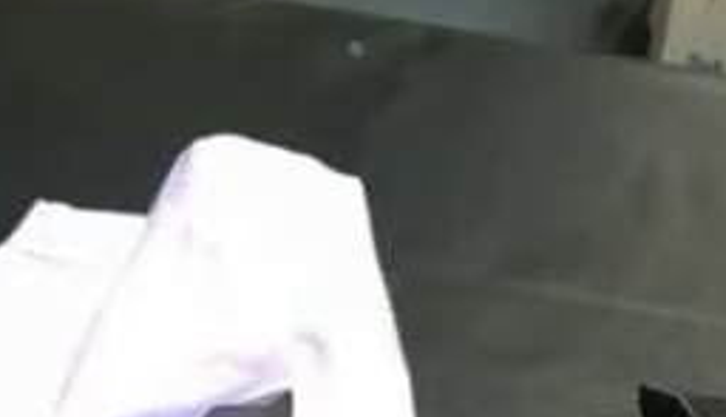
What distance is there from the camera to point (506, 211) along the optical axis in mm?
317

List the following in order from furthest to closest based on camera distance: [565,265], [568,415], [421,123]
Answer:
[421,123] → [565,265] → [568,415]

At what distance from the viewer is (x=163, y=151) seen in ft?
1.148

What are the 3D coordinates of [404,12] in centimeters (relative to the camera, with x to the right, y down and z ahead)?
(8.1, -37.5, 179.4)

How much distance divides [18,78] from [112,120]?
53 millimetres

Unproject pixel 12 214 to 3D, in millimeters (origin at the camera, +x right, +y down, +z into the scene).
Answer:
(-120, 2, 331)

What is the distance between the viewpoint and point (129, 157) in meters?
0.350

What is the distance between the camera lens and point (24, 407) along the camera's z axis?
0.272 meters

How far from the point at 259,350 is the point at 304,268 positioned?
2.8cm

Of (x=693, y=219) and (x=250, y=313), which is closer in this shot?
(x=250, y=313)

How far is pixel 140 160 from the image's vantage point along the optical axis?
1.142ft

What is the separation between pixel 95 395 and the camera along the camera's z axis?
10.08 inches

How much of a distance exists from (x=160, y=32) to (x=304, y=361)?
19.9 centimetres

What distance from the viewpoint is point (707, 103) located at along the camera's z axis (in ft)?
1.151

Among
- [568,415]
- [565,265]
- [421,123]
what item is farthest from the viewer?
[421,123]

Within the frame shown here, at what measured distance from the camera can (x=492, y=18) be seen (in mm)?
1769

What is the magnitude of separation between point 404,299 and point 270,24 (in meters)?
0.163

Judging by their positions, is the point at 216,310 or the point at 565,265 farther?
the point at 565,265

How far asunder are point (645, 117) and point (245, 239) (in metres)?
0.164

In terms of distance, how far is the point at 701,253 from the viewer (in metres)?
0.298

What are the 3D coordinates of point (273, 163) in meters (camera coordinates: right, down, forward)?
(-0.027, -0.014, 0.293)

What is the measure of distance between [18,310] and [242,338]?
0.081 metres

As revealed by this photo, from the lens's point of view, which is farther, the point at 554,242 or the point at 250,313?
the point at 554,242
